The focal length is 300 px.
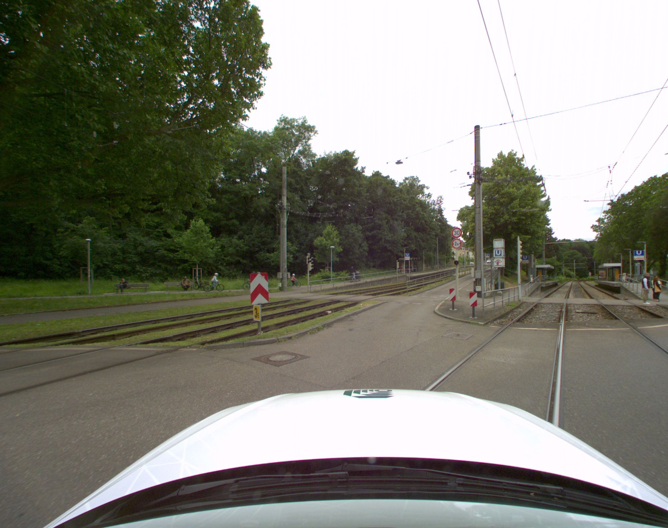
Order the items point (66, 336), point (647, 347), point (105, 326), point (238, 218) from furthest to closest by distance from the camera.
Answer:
point (238, 218)
point (105, 326)
point (66, 336)
point (647, 347)

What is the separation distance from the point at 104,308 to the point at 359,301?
12.5 metres

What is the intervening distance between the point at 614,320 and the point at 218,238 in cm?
4019

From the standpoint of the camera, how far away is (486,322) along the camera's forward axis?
9.17 meters

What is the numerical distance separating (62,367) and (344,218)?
39.0m

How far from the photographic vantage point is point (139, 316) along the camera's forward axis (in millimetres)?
12950

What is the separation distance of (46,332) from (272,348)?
7.88 m

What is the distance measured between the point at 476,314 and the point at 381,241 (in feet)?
117

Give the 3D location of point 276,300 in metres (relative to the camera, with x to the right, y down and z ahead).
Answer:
(-3.36, 2.22, 18.27)

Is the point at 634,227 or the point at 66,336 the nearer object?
the point at 66,336

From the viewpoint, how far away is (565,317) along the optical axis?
11.4 m

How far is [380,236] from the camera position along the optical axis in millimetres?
44905

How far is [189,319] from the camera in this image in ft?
41.0

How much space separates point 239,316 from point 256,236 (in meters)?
27.4

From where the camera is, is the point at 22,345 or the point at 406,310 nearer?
the point at 22,345

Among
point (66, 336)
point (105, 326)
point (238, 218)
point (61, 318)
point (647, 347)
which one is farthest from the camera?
point (238, 218)

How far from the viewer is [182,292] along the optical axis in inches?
909

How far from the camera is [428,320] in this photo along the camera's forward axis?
10062 millimetres

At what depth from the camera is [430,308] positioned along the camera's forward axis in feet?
43.2

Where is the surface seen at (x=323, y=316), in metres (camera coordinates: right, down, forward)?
(-0.32, 1.93, 11.01)

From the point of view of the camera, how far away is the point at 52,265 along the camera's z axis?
1244 inches

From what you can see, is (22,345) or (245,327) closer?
(22,345)

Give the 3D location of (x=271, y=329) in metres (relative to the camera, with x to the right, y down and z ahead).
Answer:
(-1.93, 2.07, 9.62)
